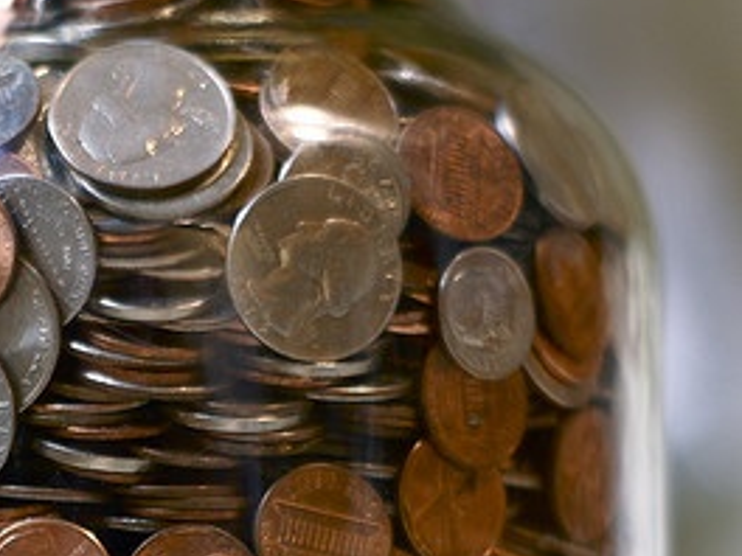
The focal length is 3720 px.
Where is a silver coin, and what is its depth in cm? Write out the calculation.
Position in the image: (141, 116)
Endpoints: (49, 113), (234, 119)
Size in pixels = sqrt((234 - 49)^2 + (119 - 113)^2) = 185 px
Real size ≈ 2.4 cm
Distance = focal length * real size / size in pixels = 3720 * 2.4 / 185 = 48.3 cm
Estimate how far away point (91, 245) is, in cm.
48.6
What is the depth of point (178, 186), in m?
0.49
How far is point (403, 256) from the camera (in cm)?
49.9
